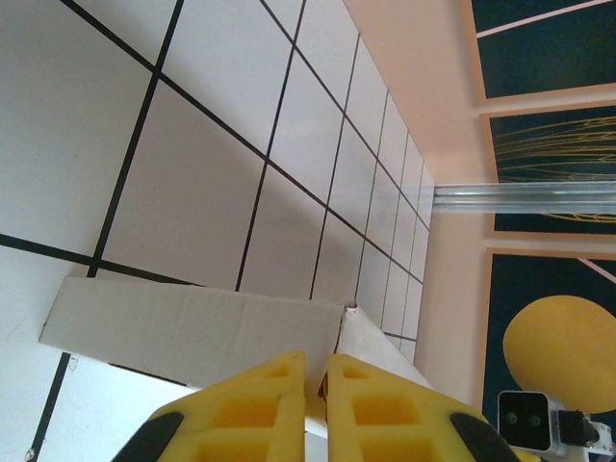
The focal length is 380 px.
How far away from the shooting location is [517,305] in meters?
0.645

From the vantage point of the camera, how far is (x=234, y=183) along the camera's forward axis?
24.7 cm

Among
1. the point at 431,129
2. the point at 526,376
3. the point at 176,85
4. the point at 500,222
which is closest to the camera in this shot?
the point at 176,85

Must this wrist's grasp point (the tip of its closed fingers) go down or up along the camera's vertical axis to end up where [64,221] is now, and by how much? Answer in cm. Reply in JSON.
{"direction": "up", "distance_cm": 3.9}

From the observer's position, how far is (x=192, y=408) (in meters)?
0.065

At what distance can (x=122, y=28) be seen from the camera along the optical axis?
0.579ft

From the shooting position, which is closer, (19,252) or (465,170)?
(19,252)

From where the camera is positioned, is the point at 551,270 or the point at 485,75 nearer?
the point at 485,75

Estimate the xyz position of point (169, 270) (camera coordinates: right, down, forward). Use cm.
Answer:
(-7.4, 2.1, 20.6)

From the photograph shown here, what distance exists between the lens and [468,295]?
684 millimetres

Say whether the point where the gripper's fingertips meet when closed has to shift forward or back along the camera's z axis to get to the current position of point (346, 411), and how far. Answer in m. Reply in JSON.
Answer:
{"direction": "back", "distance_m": 0.029}

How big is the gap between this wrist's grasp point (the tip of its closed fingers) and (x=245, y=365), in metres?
0.023

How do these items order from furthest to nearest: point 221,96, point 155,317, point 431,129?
point 431,129, point 221,96, point 155,317

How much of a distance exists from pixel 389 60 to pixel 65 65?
1.192 feet

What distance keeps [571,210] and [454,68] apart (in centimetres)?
38.2

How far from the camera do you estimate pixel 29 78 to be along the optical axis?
145 millimetres

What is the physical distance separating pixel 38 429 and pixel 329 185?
27.4cm

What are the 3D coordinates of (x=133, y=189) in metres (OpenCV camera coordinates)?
(-0.085, -0.022, 0.185)

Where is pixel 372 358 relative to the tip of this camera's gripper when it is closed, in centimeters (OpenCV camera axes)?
(1.9, 0.5, 2.4)

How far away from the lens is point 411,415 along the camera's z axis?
0.217ft

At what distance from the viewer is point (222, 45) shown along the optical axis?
9.14 inches

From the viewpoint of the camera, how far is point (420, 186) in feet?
2.105

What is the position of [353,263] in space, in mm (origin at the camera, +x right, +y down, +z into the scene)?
(52, 33, 417)

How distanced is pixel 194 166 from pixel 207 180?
12 mm

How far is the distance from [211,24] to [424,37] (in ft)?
0.852

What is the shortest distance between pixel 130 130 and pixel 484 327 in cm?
65.3

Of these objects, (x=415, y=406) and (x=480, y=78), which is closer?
(x=415, y=406)
